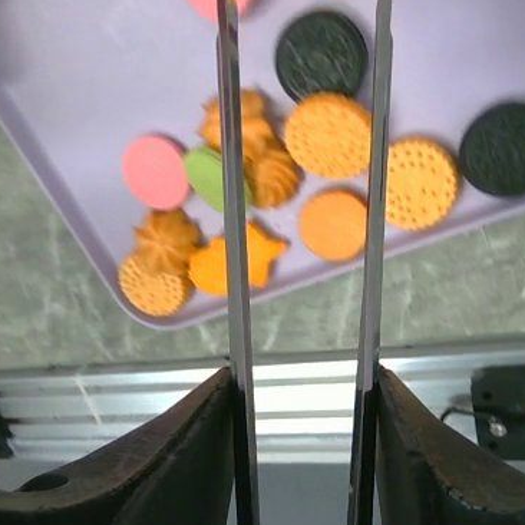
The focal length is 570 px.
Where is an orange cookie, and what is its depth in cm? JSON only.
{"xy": [329, 129], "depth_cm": 28.1}
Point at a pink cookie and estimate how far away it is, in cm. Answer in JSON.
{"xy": [152, 158], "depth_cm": 32.9}
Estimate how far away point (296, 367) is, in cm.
38.8
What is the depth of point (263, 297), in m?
0.351
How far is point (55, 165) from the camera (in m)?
0.355
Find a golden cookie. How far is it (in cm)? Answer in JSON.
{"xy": [159, 294], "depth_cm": 37.0}
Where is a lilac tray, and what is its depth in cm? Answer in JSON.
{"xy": [86, 60], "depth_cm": 31.6}
